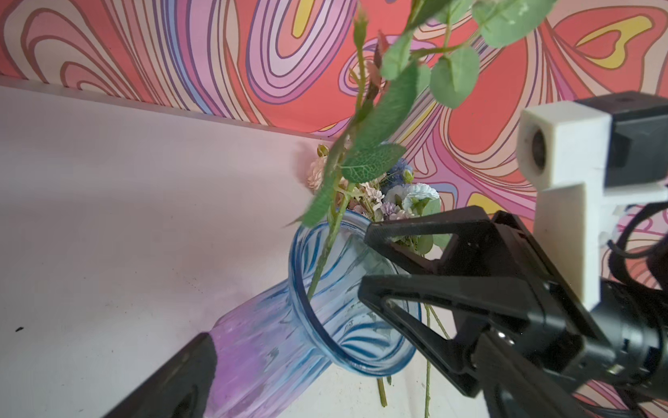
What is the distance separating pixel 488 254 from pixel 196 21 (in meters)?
0.476

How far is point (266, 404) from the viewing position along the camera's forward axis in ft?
0.745

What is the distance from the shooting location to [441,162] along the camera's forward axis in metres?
0.778

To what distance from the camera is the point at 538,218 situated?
0.499 ft

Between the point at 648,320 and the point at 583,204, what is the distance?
0.291 ft

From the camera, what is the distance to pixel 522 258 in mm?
144

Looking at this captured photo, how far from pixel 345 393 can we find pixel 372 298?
0.905 ft

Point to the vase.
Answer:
[258, 356]

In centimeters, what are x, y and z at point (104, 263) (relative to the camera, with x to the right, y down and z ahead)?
(-23.5, 5.1, 29.1)

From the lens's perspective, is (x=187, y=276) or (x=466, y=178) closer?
(x=187, y=276)

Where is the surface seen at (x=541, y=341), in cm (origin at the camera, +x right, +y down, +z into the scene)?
(9.4, 5.6, 12.0)

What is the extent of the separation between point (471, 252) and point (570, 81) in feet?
2.084

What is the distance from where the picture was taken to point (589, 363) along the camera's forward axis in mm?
112

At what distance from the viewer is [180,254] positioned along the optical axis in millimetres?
338

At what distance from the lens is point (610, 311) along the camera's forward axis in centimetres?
13.9

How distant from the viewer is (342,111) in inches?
27.21

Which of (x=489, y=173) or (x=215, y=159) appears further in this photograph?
(x=489, y=173)

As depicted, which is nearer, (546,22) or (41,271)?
(41,271)
